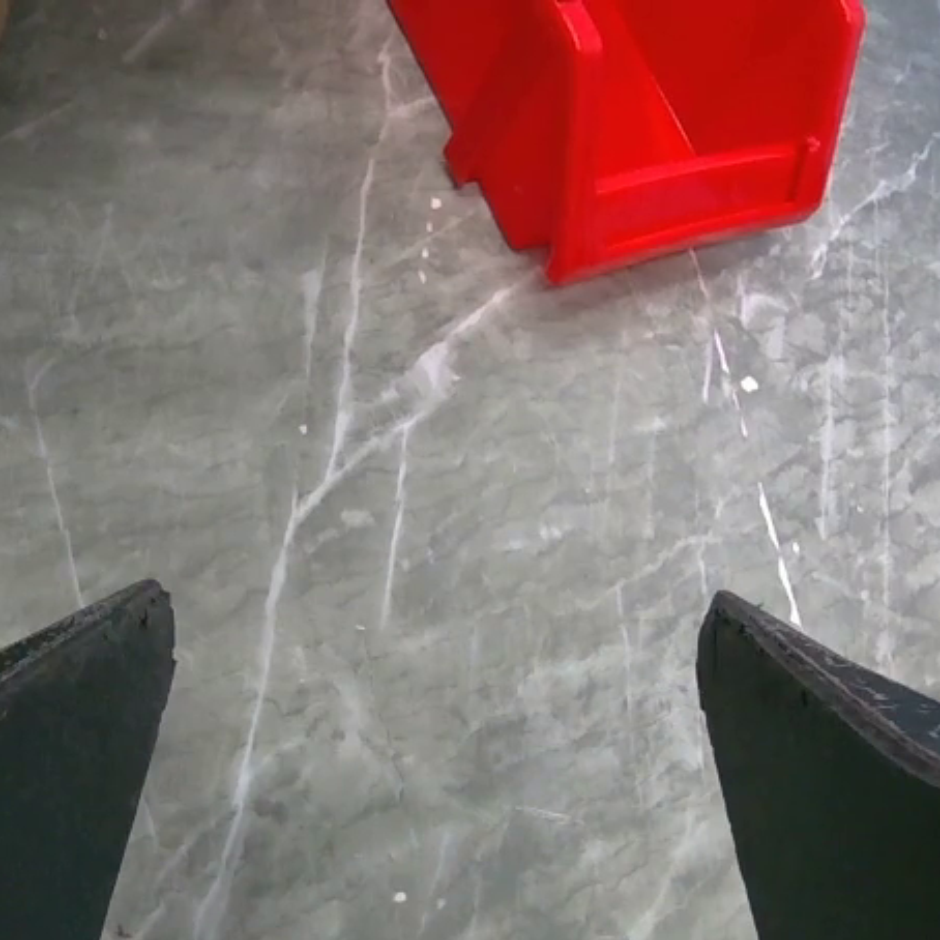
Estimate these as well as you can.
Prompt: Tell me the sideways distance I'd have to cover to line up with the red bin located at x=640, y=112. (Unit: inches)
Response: 2.7 inches right

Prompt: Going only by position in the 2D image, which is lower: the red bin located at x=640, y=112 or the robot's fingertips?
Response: the robot's fingertips

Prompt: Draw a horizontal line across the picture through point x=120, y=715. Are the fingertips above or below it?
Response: above

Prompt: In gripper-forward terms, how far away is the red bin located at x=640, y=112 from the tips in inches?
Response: approximately 10.0 inches

